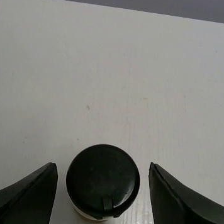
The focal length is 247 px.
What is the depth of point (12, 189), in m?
0.100
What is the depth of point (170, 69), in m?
0.297
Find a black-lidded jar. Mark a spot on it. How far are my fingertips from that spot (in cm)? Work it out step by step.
Where the fingertips would meet: at (102, 169), depth ≈ 14.9 cm
Black-lidded jar: at (102, 180), depth ≈ 13.3 cm
Ahead = object depth − fingertip depth = 13.3 − 14.9 = -1.6 cm
Right of the fingertips ≈ 0.1 cm
Down from the fingertips ≈ 0.4 cm
Distance = √(ahead² + right² + down²) = √((-1.6)² + 0.1² + 0.4²) = 1.7 cm
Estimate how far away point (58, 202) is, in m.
0.226
